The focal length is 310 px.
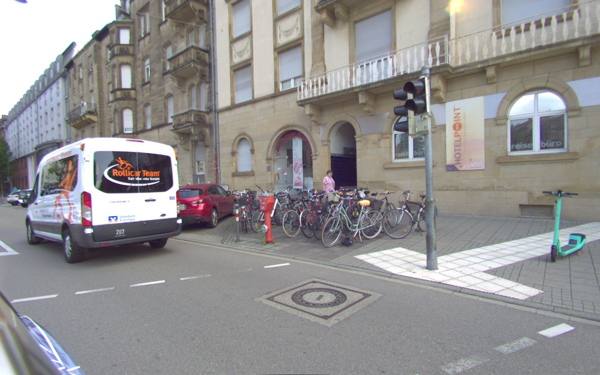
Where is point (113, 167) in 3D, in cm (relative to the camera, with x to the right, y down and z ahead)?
(-322, -32, 551)

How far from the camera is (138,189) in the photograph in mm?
5737

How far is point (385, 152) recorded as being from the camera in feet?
38.4

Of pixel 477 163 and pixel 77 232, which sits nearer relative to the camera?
pixel 77 232

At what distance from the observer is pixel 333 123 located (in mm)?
13170

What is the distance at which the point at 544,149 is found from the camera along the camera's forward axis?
29.0 feet

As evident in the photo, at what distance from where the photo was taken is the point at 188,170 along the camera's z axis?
262 inches

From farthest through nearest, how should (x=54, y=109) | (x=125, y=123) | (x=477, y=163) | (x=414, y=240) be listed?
(x=54, y=109) > (x=125, y=123) > (x=477, y=163) > (x=414, y=240)

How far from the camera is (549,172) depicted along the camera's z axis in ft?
28.2

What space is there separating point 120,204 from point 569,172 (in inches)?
426

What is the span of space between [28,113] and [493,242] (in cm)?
7281

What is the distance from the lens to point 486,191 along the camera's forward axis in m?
9.59

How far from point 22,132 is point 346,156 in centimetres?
7064

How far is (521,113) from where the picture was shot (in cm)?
915

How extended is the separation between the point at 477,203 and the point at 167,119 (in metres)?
20.8

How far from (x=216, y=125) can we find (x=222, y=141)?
110 cm

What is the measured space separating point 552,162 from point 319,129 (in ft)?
26.5

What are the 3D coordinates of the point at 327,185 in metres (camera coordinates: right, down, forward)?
(1.25, -0.05, 12.23)

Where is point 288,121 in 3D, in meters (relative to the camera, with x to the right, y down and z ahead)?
(-0.31, -3.03, 14.85)

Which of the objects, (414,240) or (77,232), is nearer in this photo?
(77,232)

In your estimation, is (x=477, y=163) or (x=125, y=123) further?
(x=125, y=123)

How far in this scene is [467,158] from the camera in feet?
32.5

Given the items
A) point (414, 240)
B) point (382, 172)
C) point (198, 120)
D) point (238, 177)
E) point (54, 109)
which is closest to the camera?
point (414, 240)
